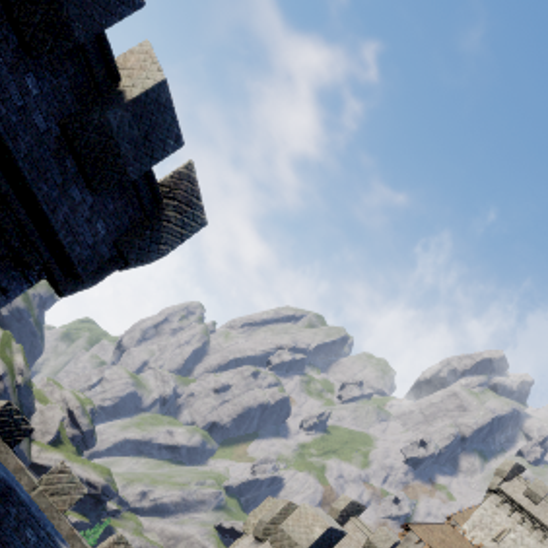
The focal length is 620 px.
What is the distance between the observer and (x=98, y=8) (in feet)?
28.7

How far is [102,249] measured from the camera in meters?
11.7

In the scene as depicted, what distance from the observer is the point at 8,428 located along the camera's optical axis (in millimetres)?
19260

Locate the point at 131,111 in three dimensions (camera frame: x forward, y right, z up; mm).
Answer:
(9961, -2297, 2520)

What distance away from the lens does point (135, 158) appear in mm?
10482

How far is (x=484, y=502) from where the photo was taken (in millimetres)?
52451

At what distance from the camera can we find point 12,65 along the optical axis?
879cm

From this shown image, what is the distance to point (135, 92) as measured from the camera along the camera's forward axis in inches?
392

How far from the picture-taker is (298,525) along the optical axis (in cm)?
2070

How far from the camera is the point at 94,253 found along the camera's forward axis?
1160cm
